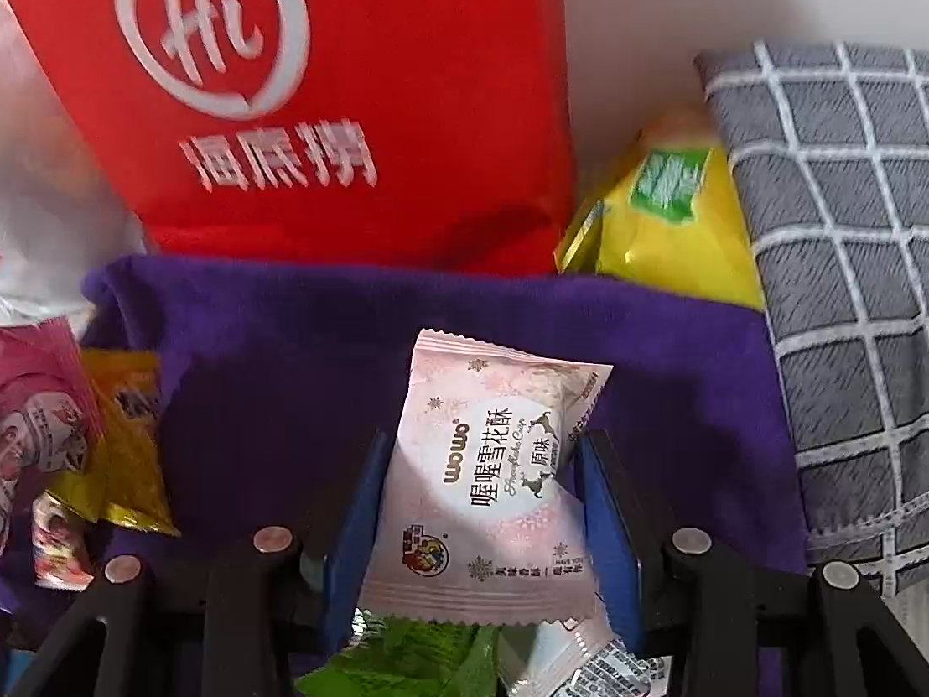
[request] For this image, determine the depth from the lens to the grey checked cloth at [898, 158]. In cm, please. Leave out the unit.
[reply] 17
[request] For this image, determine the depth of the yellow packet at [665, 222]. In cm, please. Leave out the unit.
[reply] 20
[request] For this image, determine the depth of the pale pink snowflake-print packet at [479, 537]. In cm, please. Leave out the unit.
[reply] 10
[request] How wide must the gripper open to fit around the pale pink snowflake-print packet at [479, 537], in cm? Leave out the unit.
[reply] 4
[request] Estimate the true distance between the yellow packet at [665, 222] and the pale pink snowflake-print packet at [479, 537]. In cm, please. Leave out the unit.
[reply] 15
